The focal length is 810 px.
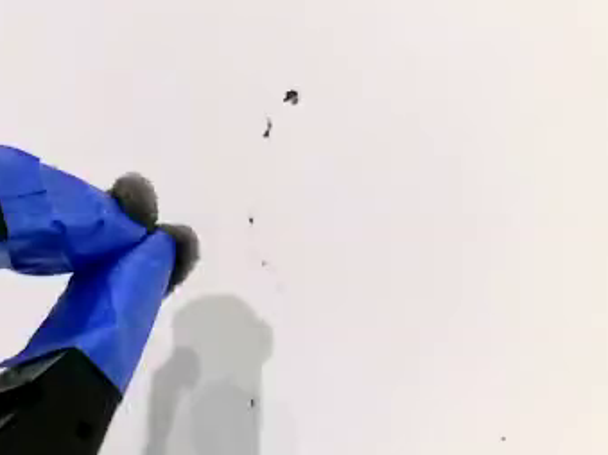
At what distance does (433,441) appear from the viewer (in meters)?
0.15

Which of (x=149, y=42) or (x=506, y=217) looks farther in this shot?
(x=149, y=42)

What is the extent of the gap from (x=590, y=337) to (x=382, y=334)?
0.04 meters

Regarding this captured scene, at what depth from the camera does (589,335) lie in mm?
140

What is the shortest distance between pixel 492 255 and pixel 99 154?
0.10m

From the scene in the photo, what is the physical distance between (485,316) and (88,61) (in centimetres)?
12.5

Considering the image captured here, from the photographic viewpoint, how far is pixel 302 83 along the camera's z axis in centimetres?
18.0

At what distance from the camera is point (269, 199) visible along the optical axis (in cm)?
17.5

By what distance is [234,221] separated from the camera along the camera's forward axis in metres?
0.18

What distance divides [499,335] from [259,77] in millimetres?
79

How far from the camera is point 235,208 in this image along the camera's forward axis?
0.18 m

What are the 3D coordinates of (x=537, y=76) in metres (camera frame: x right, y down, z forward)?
(0.044, -0.029, 0.158)

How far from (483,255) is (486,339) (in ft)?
0.05

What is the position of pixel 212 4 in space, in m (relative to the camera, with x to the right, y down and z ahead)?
(-0.023, -0.056, 0.199)

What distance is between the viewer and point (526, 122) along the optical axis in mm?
156

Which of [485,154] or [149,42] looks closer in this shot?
[485,154]

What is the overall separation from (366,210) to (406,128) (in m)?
0.02

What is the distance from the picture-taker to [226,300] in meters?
0.17

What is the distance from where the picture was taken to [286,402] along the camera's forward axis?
16.0 centimetres

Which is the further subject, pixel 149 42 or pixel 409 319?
pixel 149 42

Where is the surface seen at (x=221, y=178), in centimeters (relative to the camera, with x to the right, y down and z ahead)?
(-1.9, -1.1, 18.1)
